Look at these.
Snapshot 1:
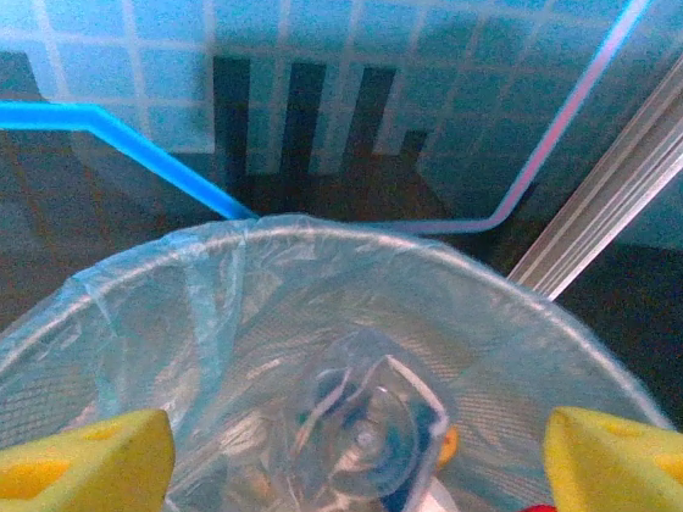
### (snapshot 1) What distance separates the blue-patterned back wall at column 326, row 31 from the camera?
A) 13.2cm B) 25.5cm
B

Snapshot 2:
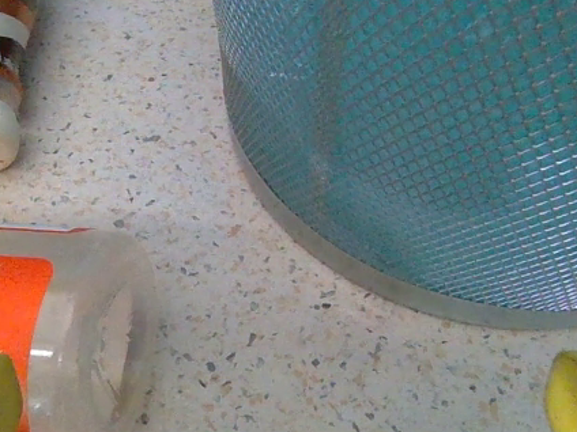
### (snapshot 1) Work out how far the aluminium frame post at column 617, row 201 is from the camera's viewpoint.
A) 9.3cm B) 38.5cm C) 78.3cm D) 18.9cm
B

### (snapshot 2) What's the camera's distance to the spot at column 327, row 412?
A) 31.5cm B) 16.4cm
B

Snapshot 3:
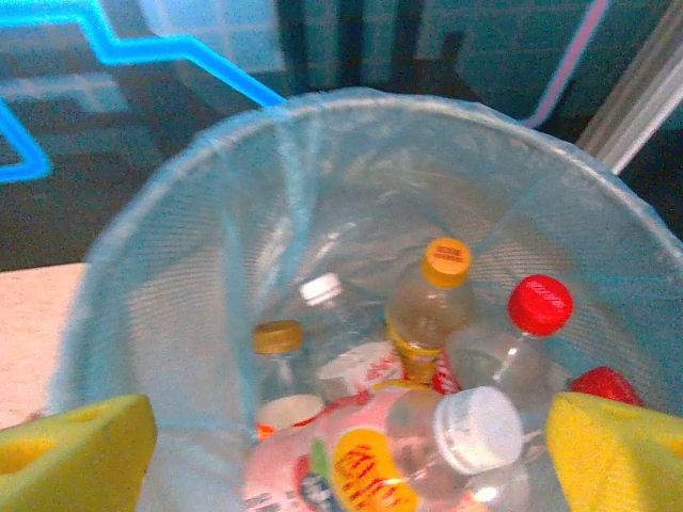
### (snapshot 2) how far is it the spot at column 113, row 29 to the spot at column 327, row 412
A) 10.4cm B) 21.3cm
B

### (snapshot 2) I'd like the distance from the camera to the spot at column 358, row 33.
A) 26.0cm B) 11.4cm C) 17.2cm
B

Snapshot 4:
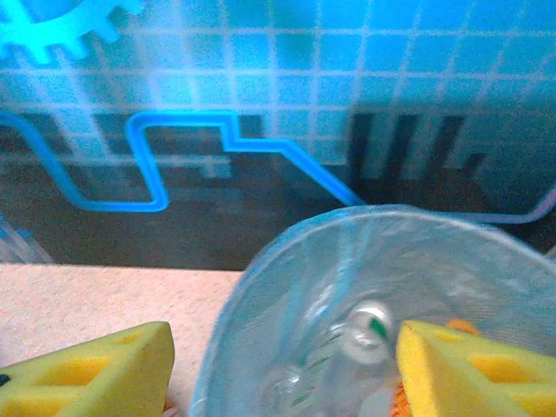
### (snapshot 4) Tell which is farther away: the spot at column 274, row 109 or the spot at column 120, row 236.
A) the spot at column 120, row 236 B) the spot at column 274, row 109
A

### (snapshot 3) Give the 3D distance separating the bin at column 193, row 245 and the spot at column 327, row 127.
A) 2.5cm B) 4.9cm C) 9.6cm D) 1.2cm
C

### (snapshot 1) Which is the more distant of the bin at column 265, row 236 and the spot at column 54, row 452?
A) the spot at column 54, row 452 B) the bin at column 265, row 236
B

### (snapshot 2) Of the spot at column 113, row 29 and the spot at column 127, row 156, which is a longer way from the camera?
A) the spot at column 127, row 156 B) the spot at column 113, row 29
B

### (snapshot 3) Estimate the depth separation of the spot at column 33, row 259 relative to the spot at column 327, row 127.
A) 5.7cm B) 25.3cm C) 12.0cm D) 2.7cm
B

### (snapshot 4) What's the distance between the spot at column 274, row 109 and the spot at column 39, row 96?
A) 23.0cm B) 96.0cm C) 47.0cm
A

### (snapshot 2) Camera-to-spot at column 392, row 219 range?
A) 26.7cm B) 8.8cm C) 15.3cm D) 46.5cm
C

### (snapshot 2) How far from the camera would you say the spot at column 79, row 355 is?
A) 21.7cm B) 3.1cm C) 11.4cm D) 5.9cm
C

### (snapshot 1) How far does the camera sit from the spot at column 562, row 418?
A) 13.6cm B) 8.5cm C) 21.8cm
B

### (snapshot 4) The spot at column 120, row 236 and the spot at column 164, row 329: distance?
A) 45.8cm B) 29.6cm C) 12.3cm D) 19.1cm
A

